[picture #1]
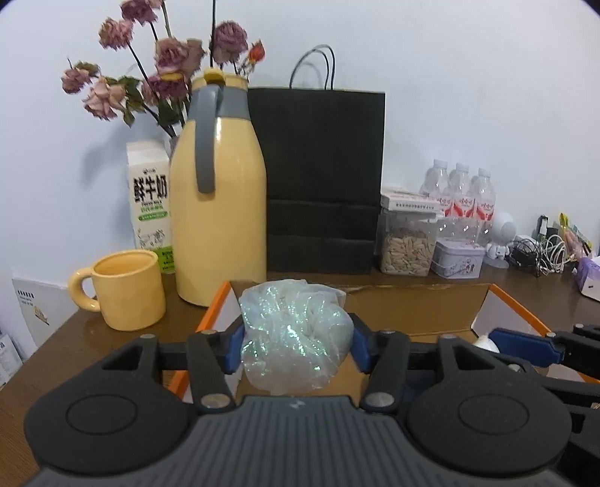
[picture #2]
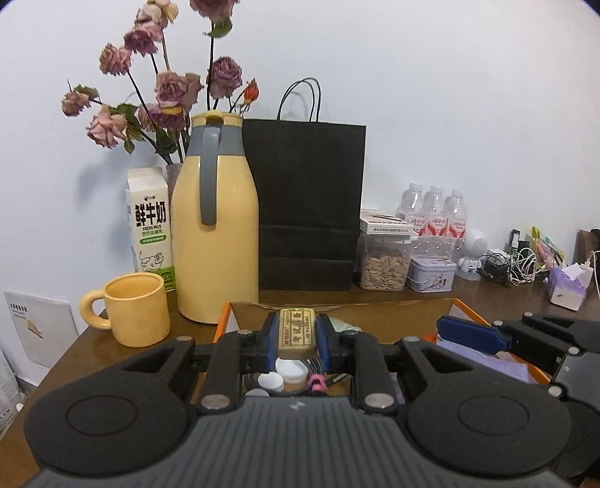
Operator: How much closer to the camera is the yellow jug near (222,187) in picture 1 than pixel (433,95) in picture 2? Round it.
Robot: 25 centimetres
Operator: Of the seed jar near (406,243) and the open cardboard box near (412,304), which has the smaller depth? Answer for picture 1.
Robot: the open cardboard box
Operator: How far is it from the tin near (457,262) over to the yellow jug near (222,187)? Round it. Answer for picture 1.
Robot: about 44 centimetres
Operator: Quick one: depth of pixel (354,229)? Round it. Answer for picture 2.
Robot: about 53 centimetres
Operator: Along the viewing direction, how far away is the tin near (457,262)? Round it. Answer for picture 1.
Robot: about 48 centimetres
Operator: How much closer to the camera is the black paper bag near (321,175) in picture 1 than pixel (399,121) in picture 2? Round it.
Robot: 13 centimetres
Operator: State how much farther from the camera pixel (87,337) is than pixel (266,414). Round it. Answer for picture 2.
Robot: about 27 centimetres
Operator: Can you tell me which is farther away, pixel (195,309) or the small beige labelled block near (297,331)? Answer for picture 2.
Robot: pixel (195,309)
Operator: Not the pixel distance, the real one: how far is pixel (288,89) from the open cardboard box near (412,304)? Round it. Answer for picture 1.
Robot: about 39 centimetres
